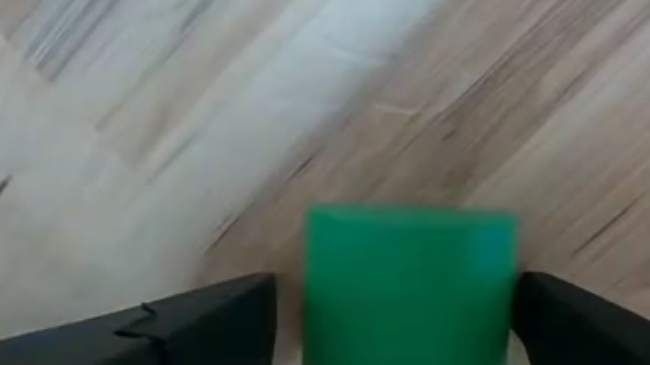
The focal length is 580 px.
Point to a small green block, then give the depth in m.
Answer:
(409, 306), 0.095 m

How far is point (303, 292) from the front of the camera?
0.110 meters

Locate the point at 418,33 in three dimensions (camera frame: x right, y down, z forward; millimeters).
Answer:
(17, -27, 107)

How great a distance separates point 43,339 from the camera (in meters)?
0.061

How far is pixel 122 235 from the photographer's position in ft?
0.384

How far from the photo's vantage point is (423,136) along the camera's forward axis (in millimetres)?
108

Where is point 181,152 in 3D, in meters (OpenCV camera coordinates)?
(-0.028, -0.006, 0.114)

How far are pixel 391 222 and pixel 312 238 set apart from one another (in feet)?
0.054

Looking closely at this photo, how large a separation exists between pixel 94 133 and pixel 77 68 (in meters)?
0.013

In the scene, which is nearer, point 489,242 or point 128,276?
point 489,242

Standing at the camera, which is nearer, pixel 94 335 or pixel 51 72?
pixel 94 335

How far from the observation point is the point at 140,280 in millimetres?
117

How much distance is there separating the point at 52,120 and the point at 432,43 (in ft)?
0.247

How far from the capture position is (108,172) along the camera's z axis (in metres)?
0.116

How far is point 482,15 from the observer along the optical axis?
105mm

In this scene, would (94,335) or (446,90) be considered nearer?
(94,335)

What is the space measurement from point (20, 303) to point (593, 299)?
11.0 centimetres

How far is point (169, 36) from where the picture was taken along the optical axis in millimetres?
112
